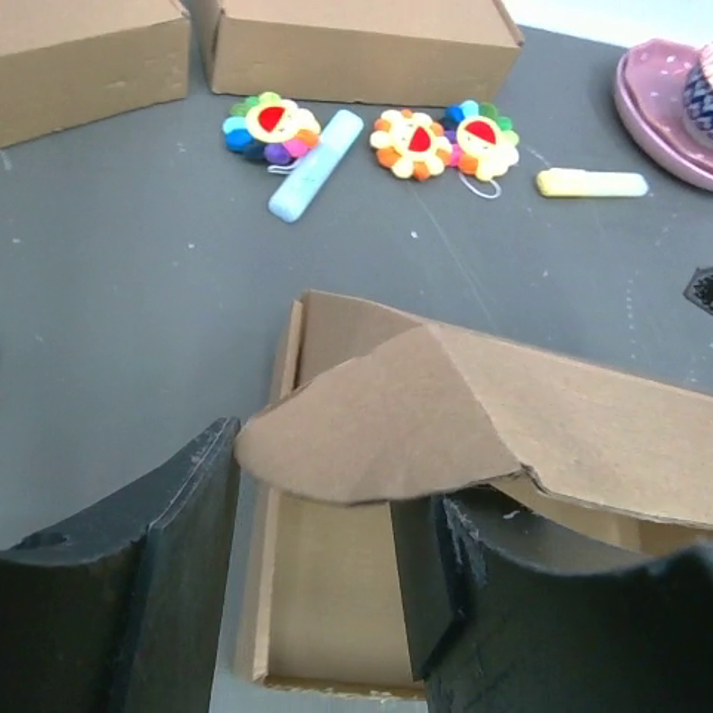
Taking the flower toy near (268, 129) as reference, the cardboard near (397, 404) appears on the right side in the photo.
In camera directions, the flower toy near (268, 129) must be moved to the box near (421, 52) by 4.7 inches to the right, 3.1 inches up and 1.5 inches forward.
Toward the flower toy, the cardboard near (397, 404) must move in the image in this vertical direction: up.
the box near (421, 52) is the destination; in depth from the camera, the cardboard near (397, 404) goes farther
